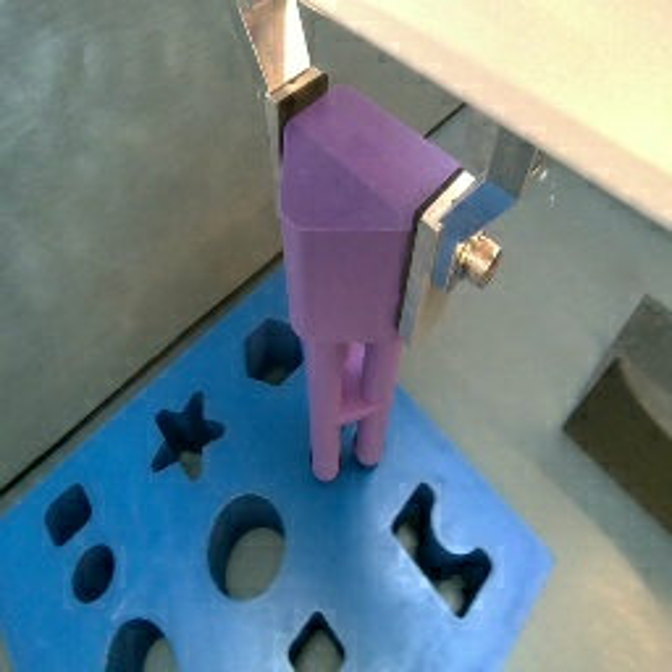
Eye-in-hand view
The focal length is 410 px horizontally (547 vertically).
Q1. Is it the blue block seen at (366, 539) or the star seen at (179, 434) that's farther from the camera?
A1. star

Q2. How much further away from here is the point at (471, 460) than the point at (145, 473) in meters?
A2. 0.054

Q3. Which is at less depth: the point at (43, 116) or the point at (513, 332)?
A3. point at (43, 116)

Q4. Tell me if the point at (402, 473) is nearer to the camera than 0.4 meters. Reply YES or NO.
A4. YES

